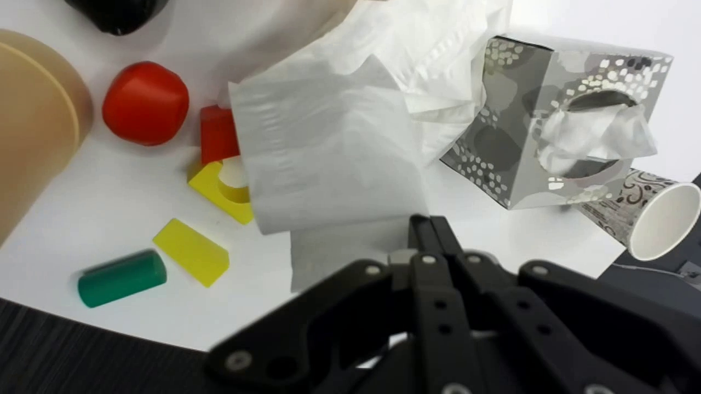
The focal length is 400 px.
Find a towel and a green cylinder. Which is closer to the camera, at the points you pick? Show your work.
Towel: at (329, 154), depth ≈ 16.9 cm
Green cylinder: at (122, 277), depth ≈ 33.1 cm
Depths: 16.9 < 33.1
Closer: towel
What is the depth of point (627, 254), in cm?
146.7
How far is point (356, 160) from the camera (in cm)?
16.8
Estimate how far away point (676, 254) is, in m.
1.368
